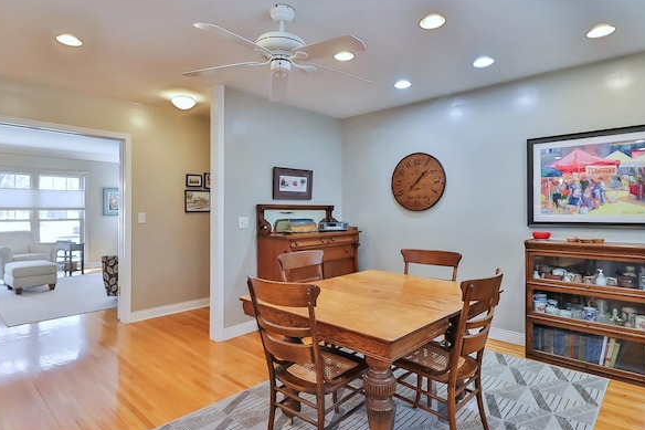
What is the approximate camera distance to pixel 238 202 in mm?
3643

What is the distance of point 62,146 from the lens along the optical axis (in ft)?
23.7

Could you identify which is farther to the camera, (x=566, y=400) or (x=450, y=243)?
(x=450, y=243)

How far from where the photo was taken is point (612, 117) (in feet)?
9.40

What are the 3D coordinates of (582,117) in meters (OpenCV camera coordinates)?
(2.14, -0.80, 3.00)

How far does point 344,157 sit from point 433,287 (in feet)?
9.16

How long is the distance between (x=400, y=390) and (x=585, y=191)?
86.2 inches

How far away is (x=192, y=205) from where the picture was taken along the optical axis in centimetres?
462

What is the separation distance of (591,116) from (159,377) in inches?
156

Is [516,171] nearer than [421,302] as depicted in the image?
No

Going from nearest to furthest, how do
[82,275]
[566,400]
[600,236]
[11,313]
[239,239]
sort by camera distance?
[566,400], [600,236], [239,239], [11,313], [82,275]

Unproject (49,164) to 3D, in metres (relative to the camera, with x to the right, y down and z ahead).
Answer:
(-5.68, -1.05, 7.59)

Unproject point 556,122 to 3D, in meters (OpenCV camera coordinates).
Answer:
(2.00, -0.79, 3.12)

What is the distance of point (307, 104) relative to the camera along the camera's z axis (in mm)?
4104

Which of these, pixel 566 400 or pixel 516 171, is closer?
pixel 566 400

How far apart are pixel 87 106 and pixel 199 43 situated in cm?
195

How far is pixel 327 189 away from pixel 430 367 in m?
3.01

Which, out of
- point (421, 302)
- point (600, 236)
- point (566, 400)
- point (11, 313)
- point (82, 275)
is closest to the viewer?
point (421, 302)

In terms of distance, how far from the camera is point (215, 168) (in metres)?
3.53

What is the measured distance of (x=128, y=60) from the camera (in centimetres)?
286

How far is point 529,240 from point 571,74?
1.42 metres

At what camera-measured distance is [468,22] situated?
90.0 inches

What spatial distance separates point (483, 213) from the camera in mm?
3534
